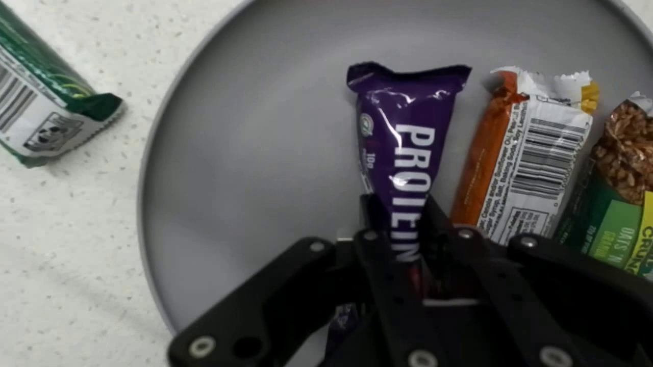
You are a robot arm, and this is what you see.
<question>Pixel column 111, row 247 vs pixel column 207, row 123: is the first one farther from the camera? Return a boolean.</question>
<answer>True</answer>
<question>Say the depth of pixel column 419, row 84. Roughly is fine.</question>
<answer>0.14 m.</answer>
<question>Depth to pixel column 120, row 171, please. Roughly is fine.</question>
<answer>0.19 m.</answer>
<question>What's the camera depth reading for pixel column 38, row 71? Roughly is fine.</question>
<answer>0.16 m.</answer>
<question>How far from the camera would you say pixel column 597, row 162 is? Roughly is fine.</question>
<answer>0.17 m.</answer>
